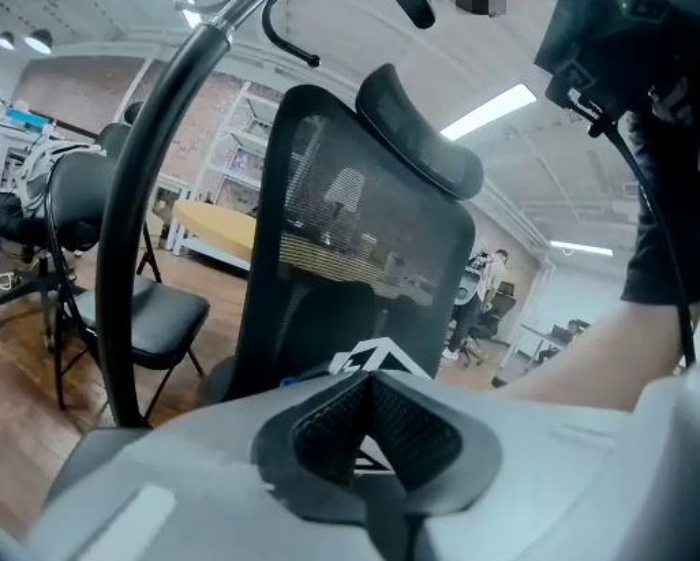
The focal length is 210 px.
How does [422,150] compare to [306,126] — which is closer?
[306,126]

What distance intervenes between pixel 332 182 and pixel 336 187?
0.033ft

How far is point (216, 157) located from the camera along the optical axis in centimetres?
216.6

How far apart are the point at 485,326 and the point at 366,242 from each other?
2652mm

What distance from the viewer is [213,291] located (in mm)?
1605

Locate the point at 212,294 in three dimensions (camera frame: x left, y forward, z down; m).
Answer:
(1.147, 1.564, 0.126)

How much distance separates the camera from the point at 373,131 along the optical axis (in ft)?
0.986

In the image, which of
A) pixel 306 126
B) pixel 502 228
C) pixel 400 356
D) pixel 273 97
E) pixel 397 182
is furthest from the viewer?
pixel 502 228

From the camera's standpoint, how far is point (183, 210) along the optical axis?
1.159 ft

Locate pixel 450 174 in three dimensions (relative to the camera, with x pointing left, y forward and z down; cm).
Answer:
(-22.3, 39.3, -23.5)

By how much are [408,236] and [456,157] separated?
23.7 centimetres

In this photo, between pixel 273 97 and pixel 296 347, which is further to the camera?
pixel 273 97

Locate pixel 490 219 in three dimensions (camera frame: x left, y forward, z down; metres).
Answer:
(-2.664, 3.324, -1.144)

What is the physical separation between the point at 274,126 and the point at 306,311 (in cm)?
25.2

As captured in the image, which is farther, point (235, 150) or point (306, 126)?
point (235, 150)

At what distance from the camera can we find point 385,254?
35.0cm

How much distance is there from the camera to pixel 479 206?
3.137 metres

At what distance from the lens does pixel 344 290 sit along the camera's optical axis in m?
0.315

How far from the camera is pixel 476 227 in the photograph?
329.9 cm

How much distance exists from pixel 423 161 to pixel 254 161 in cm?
270.5

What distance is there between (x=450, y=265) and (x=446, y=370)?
195.6 cm

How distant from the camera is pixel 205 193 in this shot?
2.269 meters

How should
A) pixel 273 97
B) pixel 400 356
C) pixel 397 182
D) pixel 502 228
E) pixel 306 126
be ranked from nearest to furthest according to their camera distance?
pixel 400 356 → pixel 306 126 → pixel 397 182 → pixel 273 97 → pixel 502 228
